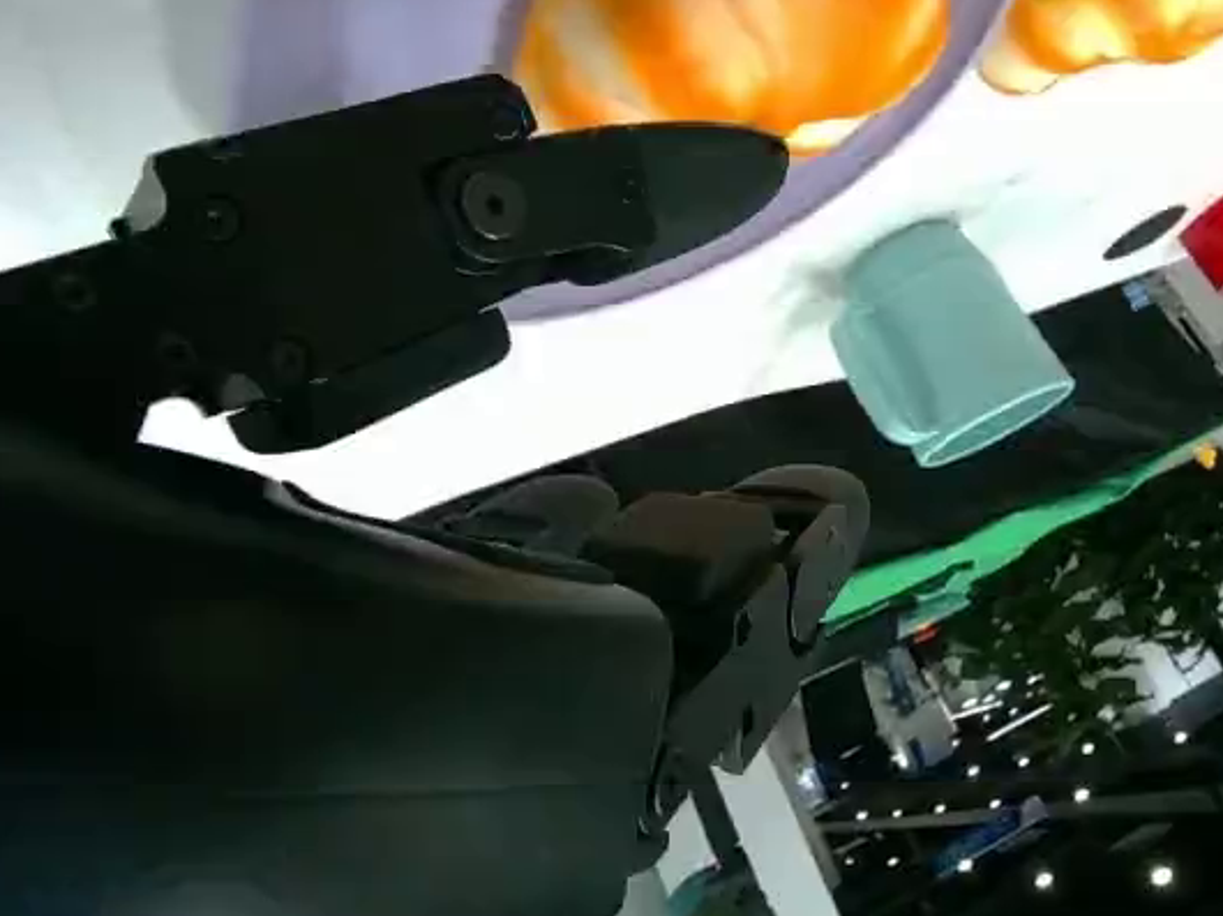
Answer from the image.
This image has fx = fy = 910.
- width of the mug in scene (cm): 8.5
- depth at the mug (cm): 39.7
